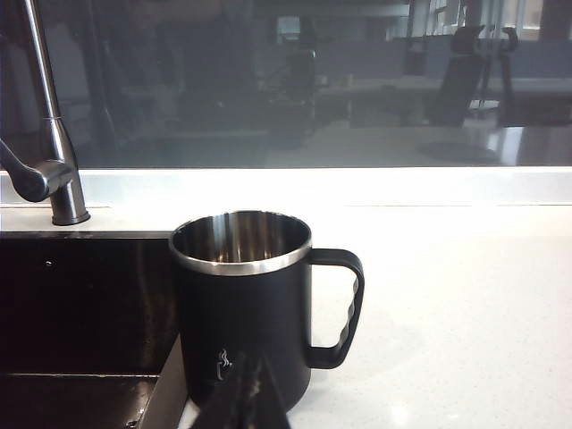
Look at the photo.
> When you look at this photo, can you tell me which of the two, the spot at pixel x=234, y=117 or the spot at pixel x=213, y=277, is positioned farther away from the camera that took it?
the spot at pixel x=234, y=117
> Could you estimate how far the spot at pixel x=451, y=105 is from the camera? Round it.
approximately 59 cm
> I'd like to know the distance between the spot at pixel x=346, y=219 and the spot at pixel x=51, y=59. Round it.
approximately 47 cm
> distance the spot at pixel x=213, y=277 and the spot at pixel x=481, y=140
Round it.
approximately 53 cm
> How far from the camera would you say the spot at pixel x=51, y=59 is? Round it.
approximately 57 cm
> Quick one: depth of the spot at pixel x=367, y=84? Round it.
approximately 58 cm
> Where along the depth axis is the spot at pixel x=346, y=219, counting from the camera? Round it.
approximately 57 cm
